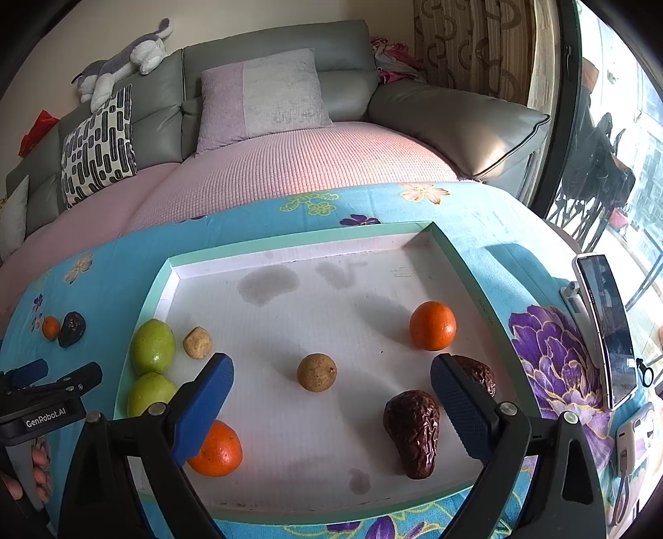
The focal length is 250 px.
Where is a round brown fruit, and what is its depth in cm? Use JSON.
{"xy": [316, 372], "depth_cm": 15.1}
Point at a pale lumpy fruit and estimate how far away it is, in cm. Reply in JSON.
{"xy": [198, 342], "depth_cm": 17.3}
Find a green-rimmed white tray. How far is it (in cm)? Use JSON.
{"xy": [290, 245], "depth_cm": 24.5}
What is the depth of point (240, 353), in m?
0.186
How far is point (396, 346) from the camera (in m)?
0.184
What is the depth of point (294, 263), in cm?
25.3
